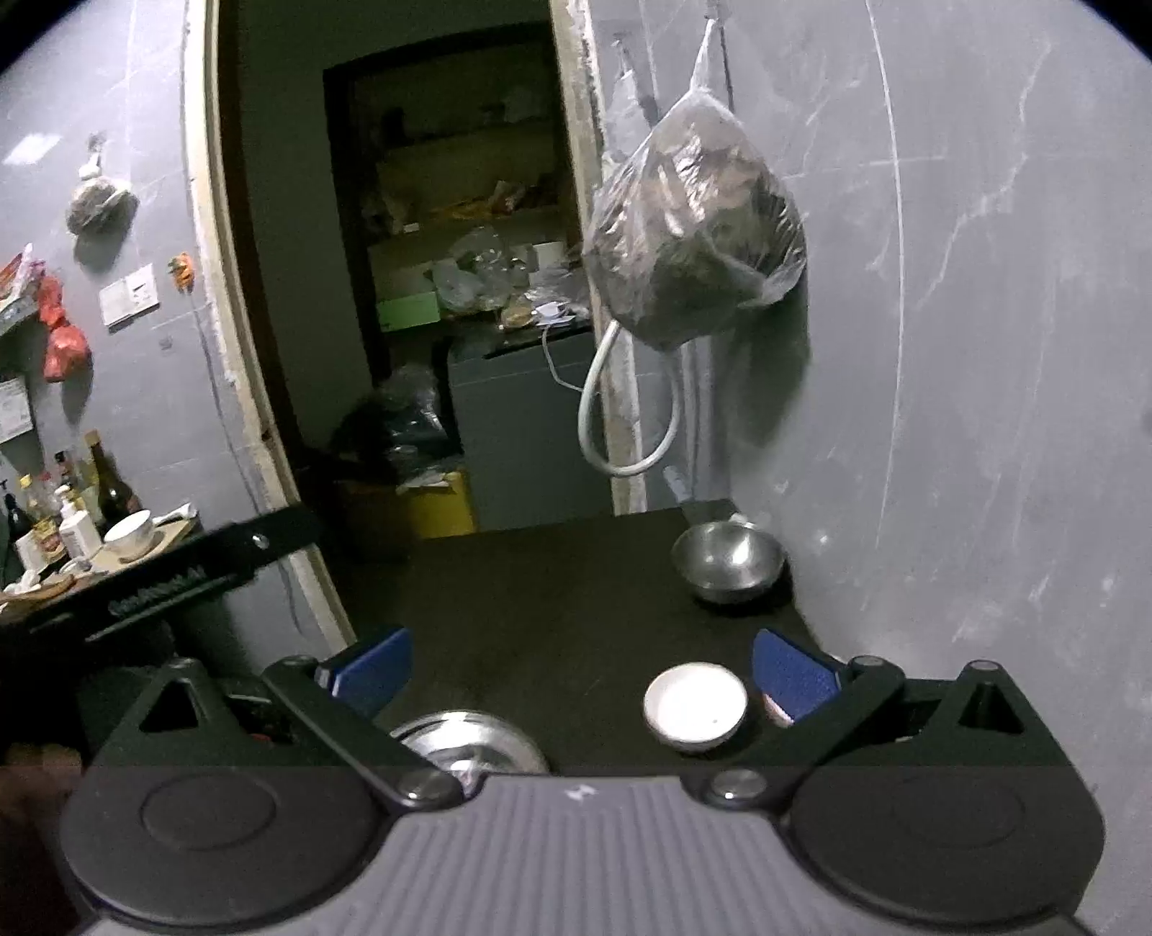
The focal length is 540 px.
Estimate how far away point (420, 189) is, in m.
1.755
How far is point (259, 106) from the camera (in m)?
1.298
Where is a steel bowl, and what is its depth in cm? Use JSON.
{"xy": [729, 560], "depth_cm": 58.9}
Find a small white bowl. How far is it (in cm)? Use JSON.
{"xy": [698, 703], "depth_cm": 42.0}
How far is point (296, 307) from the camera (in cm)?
164.1
